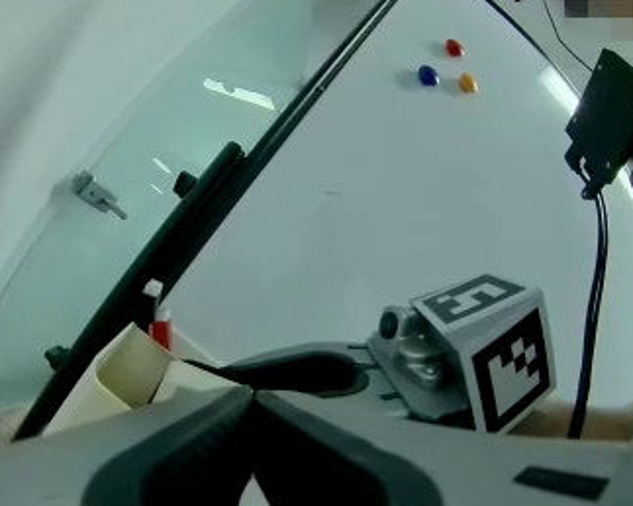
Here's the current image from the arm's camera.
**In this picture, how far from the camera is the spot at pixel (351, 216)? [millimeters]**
283mm or so.

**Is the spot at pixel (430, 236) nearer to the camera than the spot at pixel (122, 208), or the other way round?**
It looks like the spot at pixel (430, 236) is nearer.

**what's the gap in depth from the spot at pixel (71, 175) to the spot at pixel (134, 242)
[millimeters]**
The spot at pixel (134, 242) sits 239mm further back.

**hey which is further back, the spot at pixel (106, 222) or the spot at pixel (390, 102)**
The spot at pixel (106, 222), I'd say.

